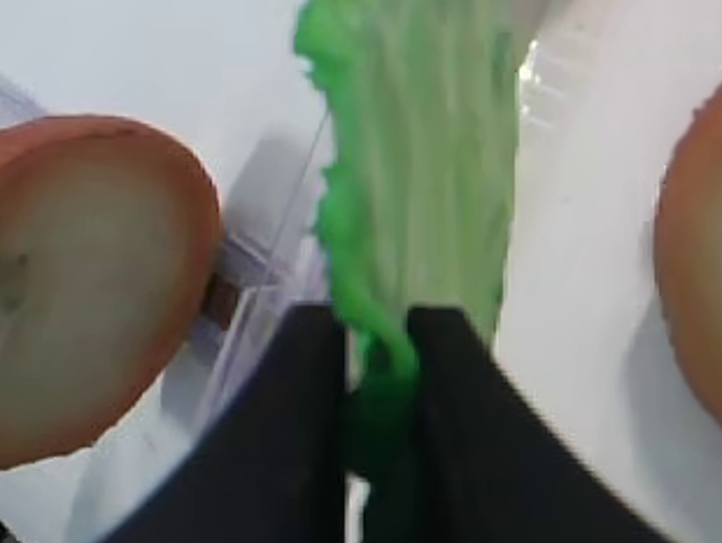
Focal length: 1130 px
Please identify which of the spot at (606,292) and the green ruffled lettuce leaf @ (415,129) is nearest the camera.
the green ruffled lettuce leaf @ (415,129)
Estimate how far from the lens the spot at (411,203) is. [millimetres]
129 mm
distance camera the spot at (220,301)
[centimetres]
32.0 cm
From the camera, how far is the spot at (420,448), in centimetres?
10.2 cm
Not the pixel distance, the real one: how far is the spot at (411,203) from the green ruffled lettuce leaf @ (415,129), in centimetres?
1.0 cm
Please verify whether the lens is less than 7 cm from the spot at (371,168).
no
